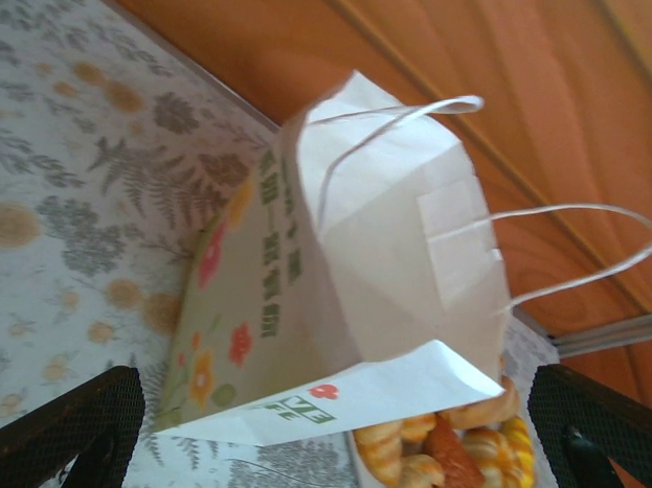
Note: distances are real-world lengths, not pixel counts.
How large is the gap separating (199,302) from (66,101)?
0.871 ft

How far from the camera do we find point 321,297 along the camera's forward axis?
189 mm

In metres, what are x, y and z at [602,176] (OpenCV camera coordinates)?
(0.419, -0.103, 0.610)

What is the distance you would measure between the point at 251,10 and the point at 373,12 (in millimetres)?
154

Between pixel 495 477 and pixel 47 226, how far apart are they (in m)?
0.59

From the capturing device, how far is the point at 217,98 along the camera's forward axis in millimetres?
551

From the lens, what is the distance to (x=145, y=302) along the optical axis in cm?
38.4

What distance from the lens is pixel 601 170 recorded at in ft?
1.98

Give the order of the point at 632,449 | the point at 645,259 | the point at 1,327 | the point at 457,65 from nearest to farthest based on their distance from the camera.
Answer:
the point at 632,449, the point at 1,327, the point at 457,65, the point at 645,259

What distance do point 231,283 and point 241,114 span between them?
1.156 feet

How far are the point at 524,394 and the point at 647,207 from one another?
1.252 ft

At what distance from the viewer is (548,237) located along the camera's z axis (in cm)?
73.1

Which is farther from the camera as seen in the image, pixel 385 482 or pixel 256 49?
pixel 256 49

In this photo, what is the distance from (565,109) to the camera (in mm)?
539

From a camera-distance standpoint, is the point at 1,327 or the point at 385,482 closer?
the point at 1,327

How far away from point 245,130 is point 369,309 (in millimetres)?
333

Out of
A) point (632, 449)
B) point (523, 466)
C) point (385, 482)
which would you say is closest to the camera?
point (632, 449)

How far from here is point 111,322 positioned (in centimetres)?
35.8

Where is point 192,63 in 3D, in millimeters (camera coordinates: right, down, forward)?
(-185, -250, 562)

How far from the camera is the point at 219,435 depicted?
1.164 feet

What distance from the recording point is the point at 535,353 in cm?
83.6

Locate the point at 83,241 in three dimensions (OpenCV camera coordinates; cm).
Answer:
(-22.1, -0.2, 37.0)

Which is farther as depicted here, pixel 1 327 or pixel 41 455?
pixel 1 327
